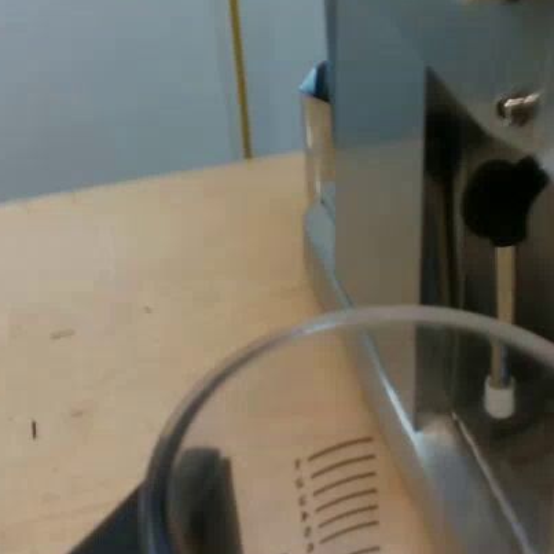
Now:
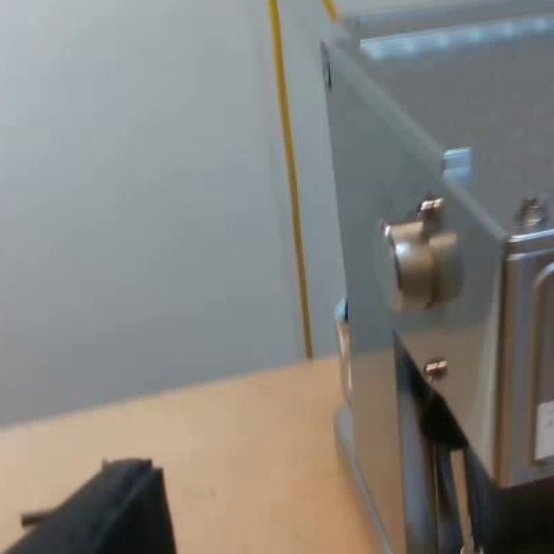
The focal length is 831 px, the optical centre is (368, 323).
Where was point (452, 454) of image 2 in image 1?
[499, 251]
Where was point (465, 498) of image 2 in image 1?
[506, 313]
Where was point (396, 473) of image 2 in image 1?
[407, 281]
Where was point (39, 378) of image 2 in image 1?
out of view
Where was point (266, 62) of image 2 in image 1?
out of view
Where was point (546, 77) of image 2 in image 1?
out of view
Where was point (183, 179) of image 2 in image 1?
out of view
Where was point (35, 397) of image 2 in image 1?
out of view
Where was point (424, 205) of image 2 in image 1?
out of view
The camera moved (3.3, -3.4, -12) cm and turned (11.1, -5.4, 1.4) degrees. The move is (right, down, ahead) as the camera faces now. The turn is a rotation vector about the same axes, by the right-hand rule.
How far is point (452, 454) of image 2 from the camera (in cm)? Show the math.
In image 1: (499, 251)
Lens distortion: small
With the camera's turn undone = (499, 251) rotated by (-11.1, 5.4, -1.4) degrees = (581, 409)
Parallax in x = 581 - 452 = 129 px
Pixels from centre = 581 - 368 = 213 px
Depth = (focal length * move right - pixels from centre * move ahead) / parallax = (831 * 3.3 - 213 * (-12)) / 129 = (2742.3 - (-2556)) / 129 = 5298.3 / 129 = 41.1 cm
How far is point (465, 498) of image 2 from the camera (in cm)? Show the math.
In image 1: (506, 313)
Lens distortion: small
With the camera's turn undone = (506, 313) rotated by (-11.1, 5.4, -1.4) degrees = (593, 473)
Parallax in x = 593 - 465 = 128 px
Pixels from centre = 593 - 368 = 225 px
Depth = (focal length * move right - pixels from centre * move ahead) / parallax = (831 * 3.3 - 225 * (-12)) / 128 = (2742.3 - (-2700)) / 128 = 5442.3 / 128 = 42.5 cm
